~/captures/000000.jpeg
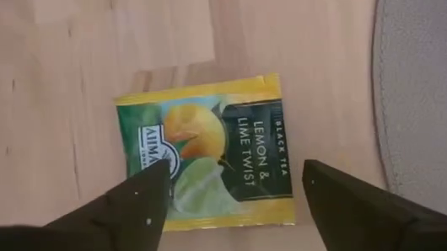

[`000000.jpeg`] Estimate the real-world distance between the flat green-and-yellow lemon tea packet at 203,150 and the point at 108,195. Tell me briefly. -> Around 5.4 cm, point to point.
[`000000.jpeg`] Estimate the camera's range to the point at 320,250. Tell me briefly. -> Estimated at 11.8 cm.
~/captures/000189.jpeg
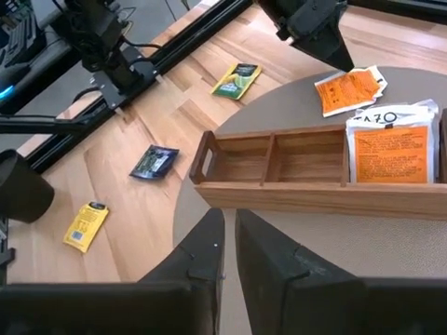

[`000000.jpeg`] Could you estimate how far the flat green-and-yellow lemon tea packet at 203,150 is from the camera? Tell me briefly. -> Around 12.0 cm.
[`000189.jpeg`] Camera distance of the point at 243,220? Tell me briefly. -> 9.5 cm from the camera.
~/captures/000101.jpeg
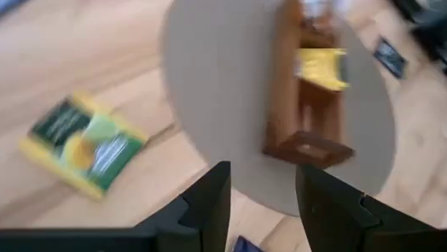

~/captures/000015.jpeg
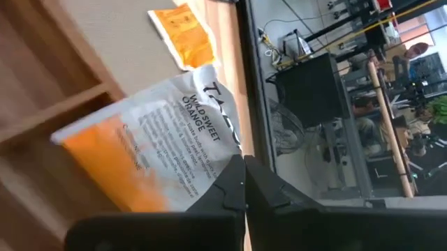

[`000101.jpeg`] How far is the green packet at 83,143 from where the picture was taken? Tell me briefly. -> That's 23.8 cm.
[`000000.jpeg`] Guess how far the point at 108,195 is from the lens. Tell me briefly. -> The depth is 7.1 cm.
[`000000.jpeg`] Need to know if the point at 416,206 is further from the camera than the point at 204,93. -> no
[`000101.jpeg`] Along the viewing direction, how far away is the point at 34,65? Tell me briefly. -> Approximately 24.8 cm.
